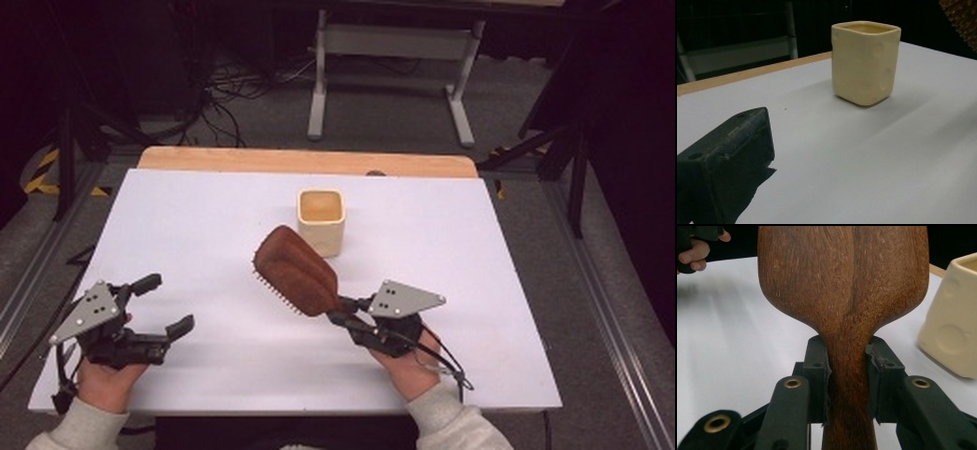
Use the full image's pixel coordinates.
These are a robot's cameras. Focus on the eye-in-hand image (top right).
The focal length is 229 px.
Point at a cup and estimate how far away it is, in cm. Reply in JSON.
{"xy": [865, 59], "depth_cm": 30.6}
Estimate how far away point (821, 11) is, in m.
2.20
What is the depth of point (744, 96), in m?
0.37
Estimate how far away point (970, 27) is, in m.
0.21
